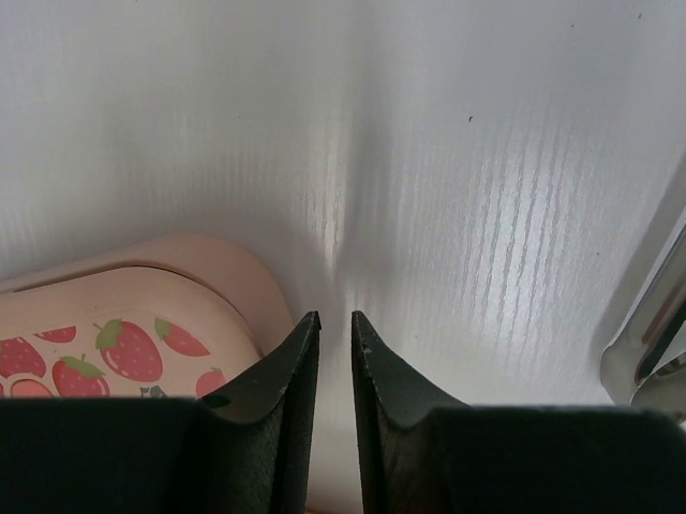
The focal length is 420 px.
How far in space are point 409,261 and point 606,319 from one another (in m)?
0.079

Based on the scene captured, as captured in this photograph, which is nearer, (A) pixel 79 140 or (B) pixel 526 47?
(B) pixel 526 47

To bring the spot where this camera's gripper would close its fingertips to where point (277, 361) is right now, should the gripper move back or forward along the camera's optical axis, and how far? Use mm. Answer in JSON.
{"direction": "back", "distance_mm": 52}

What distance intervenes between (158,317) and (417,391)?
0.097 meters

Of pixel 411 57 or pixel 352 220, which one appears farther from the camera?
pixel 352 220

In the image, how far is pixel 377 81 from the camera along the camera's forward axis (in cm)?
14.4

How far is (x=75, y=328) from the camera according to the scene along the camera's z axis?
0.149 m

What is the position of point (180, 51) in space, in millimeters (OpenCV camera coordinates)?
(-59, -75, 150)

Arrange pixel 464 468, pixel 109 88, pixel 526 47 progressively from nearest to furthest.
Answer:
pixel 464 468, pixel 526 47, pixel 109 88

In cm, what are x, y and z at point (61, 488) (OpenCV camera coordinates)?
(-2.0, 1.6, 3.0)

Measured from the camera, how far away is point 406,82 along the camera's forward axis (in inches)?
5.63

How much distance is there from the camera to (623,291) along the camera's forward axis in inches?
6.15

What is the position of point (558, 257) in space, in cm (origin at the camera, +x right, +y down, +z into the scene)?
(8.1, -0.1, 15.6)

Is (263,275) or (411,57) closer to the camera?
(411,57)

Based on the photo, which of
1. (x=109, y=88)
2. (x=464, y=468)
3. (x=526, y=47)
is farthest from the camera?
(x=109, y=88)

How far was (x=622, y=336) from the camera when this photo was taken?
0.518 ft

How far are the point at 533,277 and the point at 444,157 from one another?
2.27 inches

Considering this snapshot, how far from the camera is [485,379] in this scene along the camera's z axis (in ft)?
0.583

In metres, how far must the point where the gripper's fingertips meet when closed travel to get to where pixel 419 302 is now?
0.041

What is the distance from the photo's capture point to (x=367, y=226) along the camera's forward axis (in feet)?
0.533

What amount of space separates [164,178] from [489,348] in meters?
0.149

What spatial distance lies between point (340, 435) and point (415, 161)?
13.1 cm

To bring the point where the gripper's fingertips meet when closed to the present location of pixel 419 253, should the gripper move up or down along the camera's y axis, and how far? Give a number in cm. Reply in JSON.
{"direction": "up", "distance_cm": 2.3}

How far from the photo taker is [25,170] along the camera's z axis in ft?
0.578

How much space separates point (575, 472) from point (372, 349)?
0.250 feet

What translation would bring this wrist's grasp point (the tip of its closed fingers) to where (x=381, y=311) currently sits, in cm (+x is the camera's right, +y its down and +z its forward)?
(1.9, 0.1, 2.5)

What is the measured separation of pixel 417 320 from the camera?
6.81 inches
